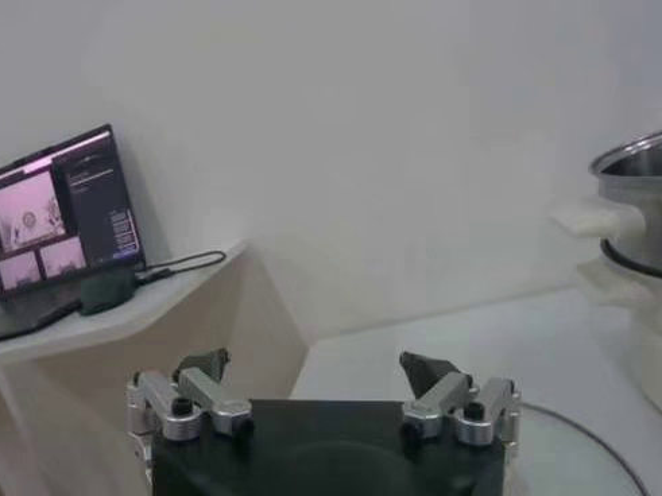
* **the spot at (592, 264) camera range:** 41.7 cm.
* **distance from the spot at (2, 268) to the spot at (27, 307):** 25.5 cm.
* **dist the spot at (136, 293) to the spot at (35, 343):** 13.3 cm.
* **front-most of the spot at (2, 268), the spot at (584, 59):** The spot at (584, 59).
* **measured depth of the spot at (35, 343):** 47.3 cm.
